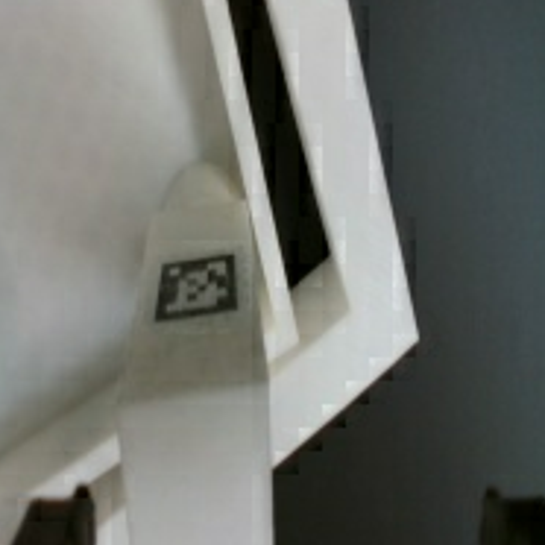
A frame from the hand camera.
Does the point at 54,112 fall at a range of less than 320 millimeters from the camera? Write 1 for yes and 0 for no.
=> 1
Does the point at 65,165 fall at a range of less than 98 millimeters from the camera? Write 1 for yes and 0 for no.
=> 0
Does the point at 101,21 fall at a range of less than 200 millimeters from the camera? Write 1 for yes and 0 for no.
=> 1
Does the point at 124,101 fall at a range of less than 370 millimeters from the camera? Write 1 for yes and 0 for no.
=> 1
